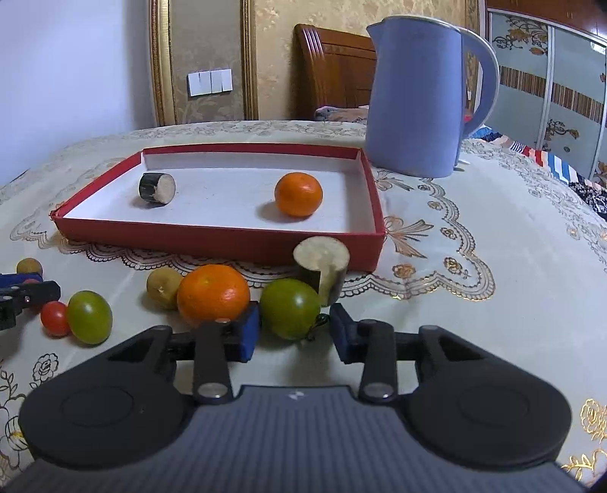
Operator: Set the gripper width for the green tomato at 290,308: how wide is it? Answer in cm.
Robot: 3.3 cm
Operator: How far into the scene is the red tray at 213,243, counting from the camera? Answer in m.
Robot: 0.205 m
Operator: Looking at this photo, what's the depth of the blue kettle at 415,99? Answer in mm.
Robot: 323 mm
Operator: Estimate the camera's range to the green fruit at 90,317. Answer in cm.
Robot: 13.6 cm
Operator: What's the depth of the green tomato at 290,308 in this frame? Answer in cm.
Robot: 14.5 cm
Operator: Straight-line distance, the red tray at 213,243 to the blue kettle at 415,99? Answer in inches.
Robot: 12.5 in
